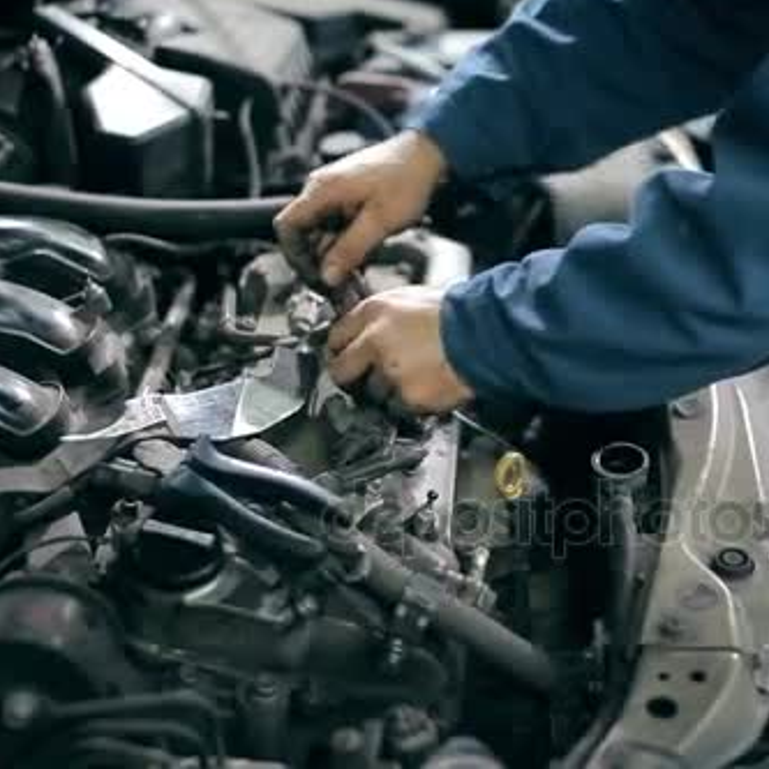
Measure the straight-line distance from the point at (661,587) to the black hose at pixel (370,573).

0.24 m.

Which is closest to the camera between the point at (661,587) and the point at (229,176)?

The point at (661,587).

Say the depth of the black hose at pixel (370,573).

1.64 m.

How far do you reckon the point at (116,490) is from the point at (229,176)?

0.61 m.

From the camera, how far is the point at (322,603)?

1.65 m.

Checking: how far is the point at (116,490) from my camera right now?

1.69 m.

